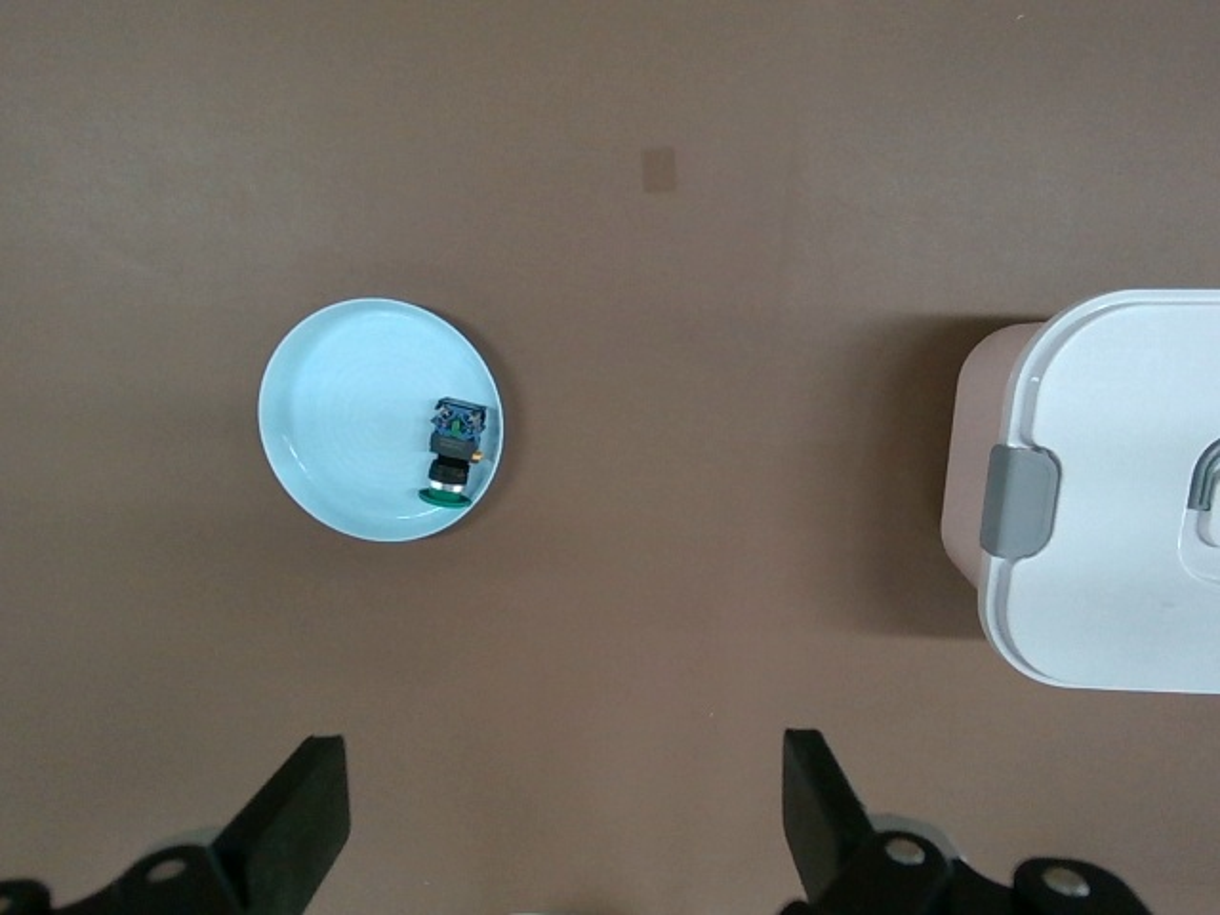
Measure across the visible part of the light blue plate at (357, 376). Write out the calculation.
Actual size ≈ 18.2 cm
Opposite edges: (381, 300), (381, 540)
Apparent size = 540 − 300 = 240 px
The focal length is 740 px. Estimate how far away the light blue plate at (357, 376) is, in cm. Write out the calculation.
Distance from the camera = focal length × actual size / apparent size = 740 × 18.2 / 240 = 56.1 cm
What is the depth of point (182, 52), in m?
0.512
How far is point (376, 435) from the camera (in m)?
0.570
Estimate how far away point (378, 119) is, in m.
0.520
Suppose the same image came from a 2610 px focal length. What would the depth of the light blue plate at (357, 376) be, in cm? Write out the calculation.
Distance from the camera = focal length × actual size / apparent size = 2610 × 18.2 / 240 = 197.9 cm
